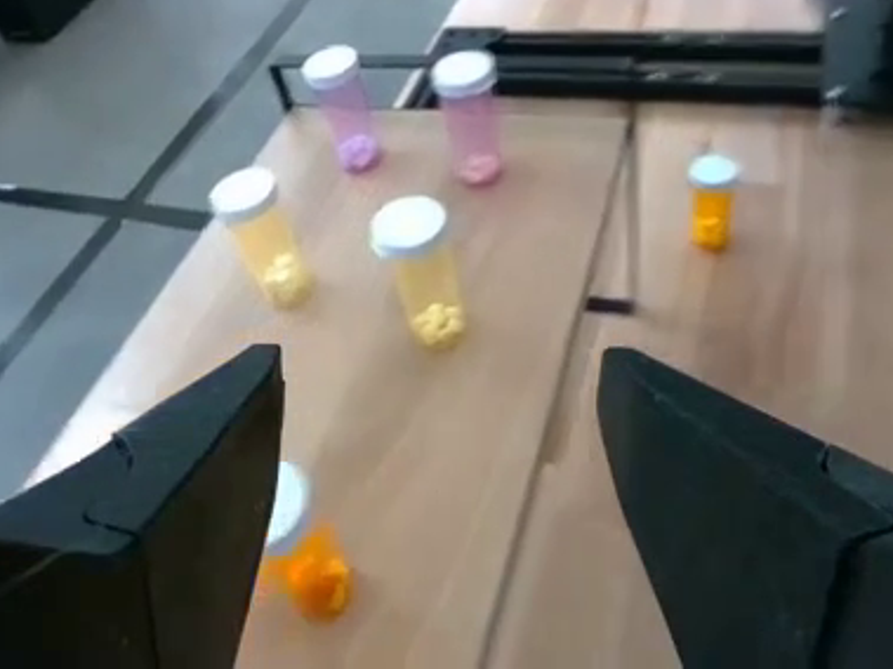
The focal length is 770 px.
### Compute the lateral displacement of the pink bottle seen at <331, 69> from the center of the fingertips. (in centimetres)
Taken left-right from the claw, the pink bottle seen at <331, 69> is located 3.7 cm left.

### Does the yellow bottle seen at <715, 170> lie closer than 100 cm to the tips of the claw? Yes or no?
yes

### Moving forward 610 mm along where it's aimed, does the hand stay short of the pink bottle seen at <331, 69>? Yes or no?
no

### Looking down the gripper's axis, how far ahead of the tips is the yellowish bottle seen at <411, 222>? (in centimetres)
Depth-wise, along the approach, the yellowish bottle seen at <411, 222> lies in front of the fingers by 16.0 cm.

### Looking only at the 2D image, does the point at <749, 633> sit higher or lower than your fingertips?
The point at <749, 633> is lower in the 2D image.

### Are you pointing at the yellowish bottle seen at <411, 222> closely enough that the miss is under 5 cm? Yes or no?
yes

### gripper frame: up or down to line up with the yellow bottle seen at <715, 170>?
To aim directly at the yellow bottle seen at <715, 170>, the end effector must shift, in its own frame, down.

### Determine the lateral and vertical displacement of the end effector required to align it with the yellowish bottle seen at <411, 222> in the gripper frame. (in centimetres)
In gripper coordinates, pointing the fingers straight at the yellowish bottle seen at <411, 222> calls for a shift of 0.2 cm left and 2.7 cm down.

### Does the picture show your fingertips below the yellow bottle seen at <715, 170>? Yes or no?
Yes.

